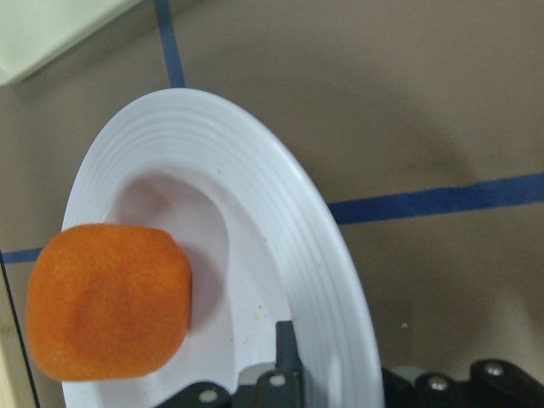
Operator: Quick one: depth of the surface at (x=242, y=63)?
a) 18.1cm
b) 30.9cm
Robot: a)
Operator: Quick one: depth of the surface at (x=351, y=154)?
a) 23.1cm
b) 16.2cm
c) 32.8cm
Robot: b)
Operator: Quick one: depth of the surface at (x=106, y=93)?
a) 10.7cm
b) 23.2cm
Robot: b)
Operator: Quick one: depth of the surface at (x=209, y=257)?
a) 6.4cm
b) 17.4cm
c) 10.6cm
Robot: b)
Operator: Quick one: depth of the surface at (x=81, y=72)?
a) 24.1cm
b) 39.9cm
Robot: a)
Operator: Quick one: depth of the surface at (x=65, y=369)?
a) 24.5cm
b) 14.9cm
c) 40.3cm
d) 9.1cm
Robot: b)
